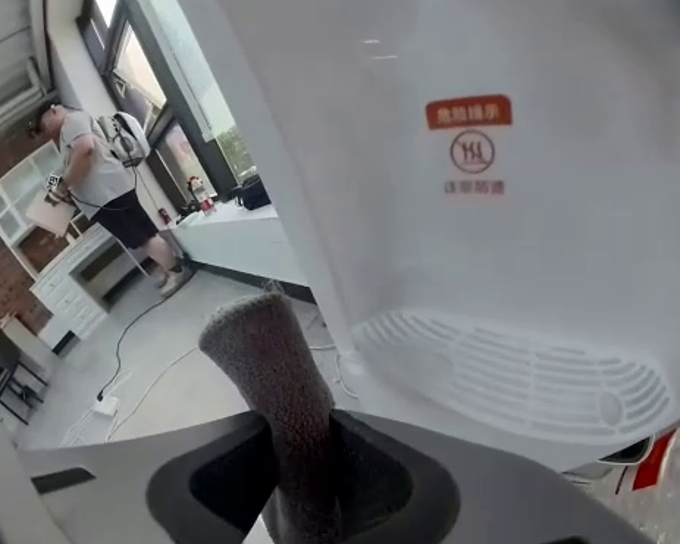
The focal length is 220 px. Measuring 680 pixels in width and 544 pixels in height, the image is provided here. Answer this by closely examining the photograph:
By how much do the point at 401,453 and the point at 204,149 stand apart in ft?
4.780

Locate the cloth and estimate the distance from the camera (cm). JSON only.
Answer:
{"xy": [279, 406], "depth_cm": 8.0}

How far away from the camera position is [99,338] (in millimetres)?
1188

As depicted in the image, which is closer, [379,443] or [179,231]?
[379,443]

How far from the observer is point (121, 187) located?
3.366ft

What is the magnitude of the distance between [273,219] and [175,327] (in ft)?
2.973

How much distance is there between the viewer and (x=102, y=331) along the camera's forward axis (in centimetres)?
126.7

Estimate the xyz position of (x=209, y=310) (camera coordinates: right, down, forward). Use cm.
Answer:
(-69.2, 19.4, 104.1)

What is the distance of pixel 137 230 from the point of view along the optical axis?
1.166 m

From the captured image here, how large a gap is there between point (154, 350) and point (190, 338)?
10.86 inches

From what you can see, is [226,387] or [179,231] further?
[179,231]

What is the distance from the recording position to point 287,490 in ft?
0.237

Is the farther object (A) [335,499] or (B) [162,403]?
(B) [162,403]

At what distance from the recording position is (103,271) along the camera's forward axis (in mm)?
1709

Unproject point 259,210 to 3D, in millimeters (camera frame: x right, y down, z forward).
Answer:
(-294, -234, 793)

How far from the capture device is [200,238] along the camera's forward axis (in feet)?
3.626

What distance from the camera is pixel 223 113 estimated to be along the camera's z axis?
0.939 m

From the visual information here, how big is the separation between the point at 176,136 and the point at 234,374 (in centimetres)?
183.6
